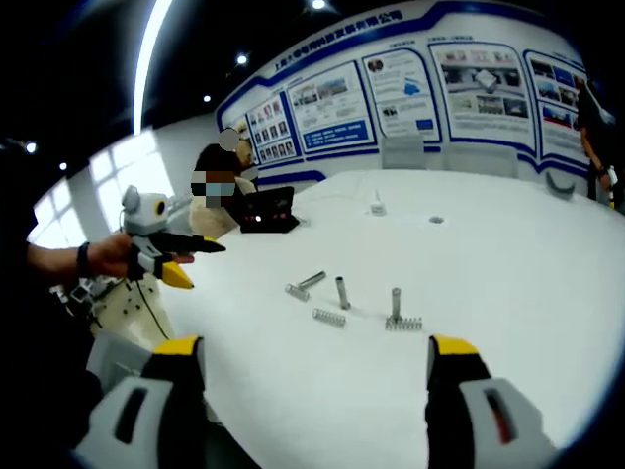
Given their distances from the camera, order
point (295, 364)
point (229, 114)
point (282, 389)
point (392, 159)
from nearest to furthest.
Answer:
point (282, 389)
point (295, 364)
point (392, 159)
point (229, 114)

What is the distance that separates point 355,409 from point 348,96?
2576 mm

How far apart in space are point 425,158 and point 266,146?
8.373 ft

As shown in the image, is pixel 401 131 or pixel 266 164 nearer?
pixel 401 131

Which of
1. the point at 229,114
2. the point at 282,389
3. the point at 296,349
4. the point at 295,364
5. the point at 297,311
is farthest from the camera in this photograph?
the point at 229,114

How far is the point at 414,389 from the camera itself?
0.160m

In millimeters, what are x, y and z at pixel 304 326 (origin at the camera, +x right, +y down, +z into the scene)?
(-13, 139, 295)

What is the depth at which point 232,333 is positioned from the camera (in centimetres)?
30.8

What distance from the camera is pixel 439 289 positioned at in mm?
278

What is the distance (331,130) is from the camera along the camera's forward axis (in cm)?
239.1

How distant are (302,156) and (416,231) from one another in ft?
9.087

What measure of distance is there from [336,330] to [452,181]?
2.566 feet

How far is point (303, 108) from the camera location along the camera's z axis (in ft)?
8.066

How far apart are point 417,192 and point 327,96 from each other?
214.2cm

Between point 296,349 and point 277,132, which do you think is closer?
point 296,349

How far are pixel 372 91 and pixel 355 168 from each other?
1.007m

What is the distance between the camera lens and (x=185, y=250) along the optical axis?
0.313 meters

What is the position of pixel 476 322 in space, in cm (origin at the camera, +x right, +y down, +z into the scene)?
(22.4, 11.8, 20.0)

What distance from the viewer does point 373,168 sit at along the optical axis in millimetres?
2322

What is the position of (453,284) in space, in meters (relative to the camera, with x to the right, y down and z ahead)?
(0.230, 0.080, 0.276)

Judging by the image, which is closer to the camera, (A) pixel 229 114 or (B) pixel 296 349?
(B) pixel 296 349

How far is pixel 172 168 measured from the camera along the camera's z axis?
3.429m

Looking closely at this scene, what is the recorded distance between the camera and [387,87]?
1660mm
